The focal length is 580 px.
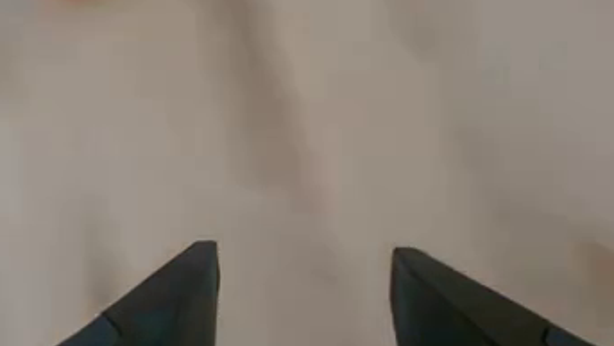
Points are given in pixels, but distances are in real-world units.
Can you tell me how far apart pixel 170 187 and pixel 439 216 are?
0.334 feet

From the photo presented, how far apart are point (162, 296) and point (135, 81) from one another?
17.3 centimetres

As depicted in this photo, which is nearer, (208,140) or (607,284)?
(607,284)

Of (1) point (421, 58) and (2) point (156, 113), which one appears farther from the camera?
(2) point (156, 113)

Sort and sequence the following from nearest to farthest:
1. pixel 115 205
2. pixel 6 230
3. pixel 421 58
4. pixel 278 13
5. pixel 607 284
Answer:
pixel 607 284
pixel 421 58
pixel 278 13
pixel 115 205
pixel 6 230

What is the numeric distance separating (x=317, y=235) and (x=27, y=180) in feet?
0.473

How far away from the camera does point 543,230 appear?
0.169 meters

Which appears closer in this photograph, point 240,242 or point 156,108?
point 240,242

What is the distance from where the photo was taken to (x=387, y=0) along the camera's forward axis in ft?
0.635

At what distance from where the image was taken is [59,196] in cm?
24.5

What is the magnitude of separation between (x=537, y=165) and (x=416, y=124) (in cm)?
3.7

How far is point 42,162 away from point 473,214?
0.185 meters

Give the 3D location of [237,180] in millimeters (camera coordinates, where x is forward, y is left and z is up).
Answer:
(210, 26, -3)

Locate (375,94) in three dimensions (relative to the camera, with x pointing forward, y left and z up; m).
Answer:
(0.192, -0.022, 0.026)

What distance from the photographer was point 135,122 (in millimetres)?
232

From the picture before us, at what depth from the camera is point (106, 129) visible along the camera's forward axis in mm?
238

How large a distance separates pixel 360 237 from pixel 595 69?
8.3 cm

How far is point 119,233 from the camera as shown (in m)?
0.230

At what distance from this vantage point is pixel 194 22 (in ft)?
0.735

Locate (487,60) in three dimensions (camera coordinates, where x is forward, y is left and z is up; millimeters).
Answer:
(179, -54, 34)

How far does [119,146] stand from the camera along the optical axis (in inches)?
9.22

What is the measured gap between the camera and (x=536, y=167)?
0.171 metres

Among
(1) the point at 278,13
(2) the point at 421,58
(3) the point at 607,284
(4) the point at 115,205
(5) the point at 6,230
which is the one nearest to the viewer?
(3) the point at 607,284
